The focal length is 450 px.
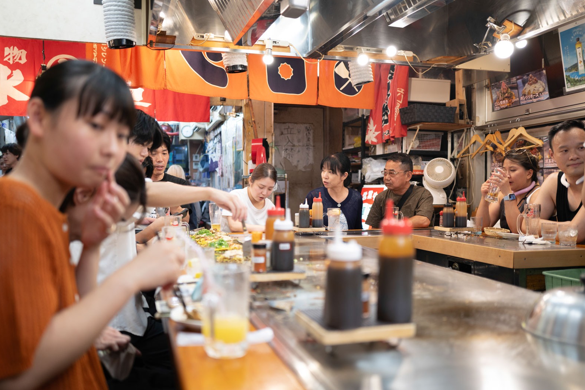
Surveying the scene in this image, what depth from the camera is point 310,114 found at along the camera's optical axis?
398 inches

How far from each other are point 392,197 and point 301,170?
4.92 metres

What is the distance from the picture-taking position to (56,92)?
1.00 metres

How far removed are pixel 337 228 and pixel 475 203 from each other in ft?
21.8

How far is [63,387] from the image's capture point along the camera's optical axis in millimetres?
1029

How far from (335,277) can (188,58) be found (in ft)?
17.2

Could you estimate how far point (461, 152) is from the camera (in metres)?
7.17

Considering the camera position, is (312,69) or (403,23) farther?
(312,69)

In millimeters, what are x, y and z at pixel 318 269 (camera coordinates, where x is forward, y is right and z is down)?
(2113, 126, 355)

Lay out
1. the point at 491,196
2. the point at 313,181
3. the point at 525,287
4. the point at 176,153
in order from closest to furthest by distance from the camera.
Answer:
the point at 525,287, the point at 491,196, the point at 313,181, the point at 176,153

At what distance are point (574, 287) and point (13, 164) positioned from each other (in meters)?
4.93

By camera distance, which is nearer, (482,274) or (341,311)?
(341,311)

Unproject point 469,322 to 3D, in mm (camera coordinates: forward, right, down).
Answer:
(1281, 512, 370)

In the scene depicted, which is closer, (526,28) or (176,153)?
(526,28)

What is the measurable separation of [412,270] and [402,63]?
160 inches

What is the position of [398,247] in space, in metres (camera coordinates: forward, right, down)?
(1.06, 0.25, 0.12)

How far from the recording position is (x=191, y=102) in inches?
260

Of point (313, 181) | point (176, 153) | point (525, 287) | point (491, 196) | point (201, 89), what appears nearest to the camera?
point (525, 287)

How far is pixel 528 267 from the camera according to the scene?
2.94 metres

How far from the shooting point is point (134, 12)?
452 cm

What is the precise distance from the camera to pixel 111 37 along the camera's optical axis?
12.4 feet

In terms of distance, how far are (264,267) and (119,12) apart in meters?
2.98

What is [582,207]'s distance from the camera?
345cm
